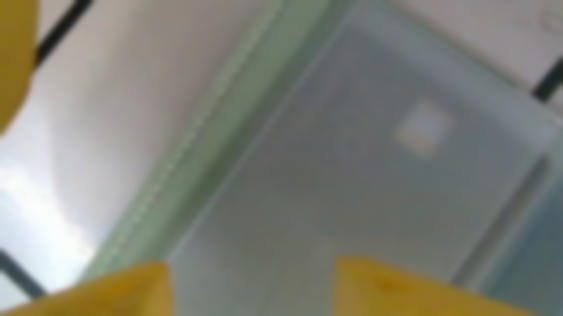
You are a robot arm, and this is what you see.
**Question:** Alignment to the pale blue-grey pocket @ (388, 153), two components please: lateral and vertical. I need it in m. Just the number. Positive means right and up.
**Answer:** [0.031, 0.008]

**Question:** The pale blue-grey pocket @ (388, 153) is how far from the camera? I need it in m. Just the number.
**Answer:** 0.117

